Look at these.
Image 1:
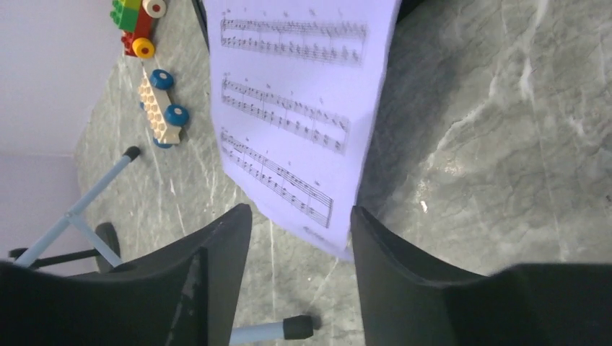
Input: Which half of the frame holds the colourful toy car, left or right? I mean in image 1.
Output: left
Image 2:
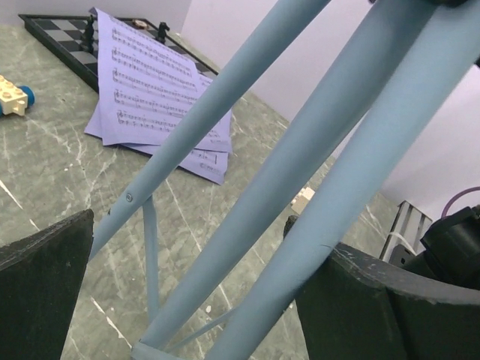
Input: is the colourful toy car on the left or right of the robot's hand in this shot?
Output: left
